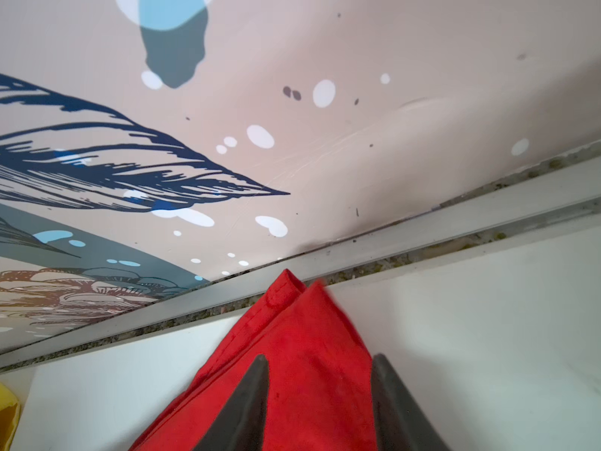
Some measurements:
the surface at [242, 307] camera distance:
23.9 centimeters
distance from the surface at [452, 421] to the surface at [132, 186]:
20.8 centimeters
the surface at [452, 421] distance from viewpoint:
11.7 centimeters
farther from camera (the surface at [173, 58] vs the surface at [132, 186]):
the surface at [132, 186]
